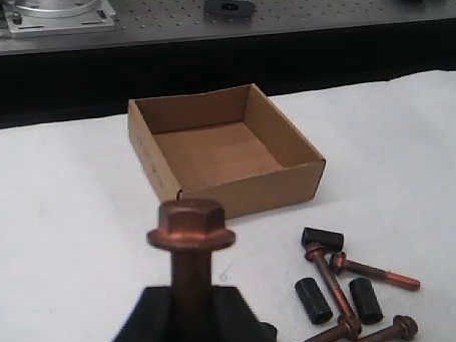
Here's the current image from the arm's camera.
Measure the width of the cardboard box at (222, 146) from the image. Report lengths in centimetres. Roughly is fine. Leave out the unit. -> 16
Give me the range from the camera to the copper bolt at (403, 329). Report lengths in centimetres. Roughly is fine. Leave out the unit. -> 37
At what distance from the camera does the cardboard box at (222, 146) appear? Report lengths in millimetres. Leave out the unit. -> 535
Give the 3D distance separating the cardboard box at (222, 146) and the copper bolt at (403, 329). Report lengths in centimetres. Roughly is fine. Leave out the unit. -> 25
